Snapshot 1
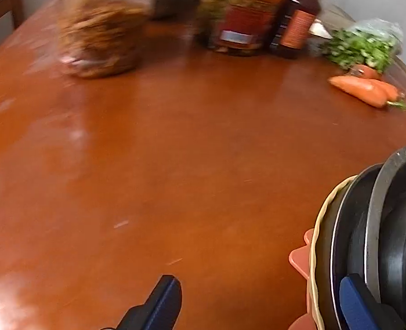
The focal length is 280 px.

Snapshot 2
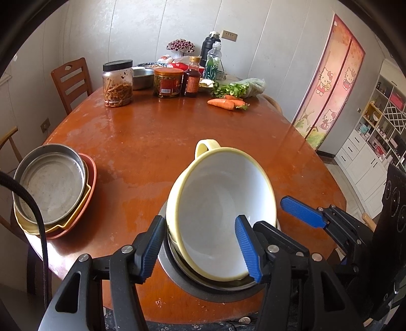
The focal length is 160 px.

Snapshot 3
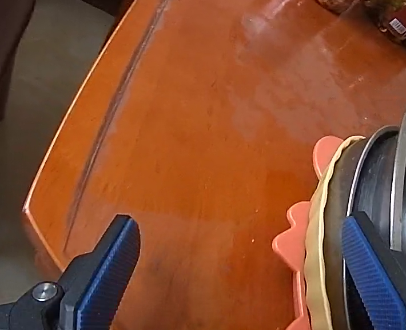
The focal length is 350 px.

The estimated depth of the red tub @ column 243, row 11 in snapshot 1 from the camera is 0.289 metres.
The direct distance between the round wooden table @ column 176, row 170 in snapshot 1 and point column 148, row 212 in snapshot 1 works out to 0.040 metres.
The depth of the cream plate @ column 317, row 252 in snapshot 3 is 0.119 metres.
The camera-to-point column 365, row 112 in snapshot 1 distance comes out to 0.330 metres.
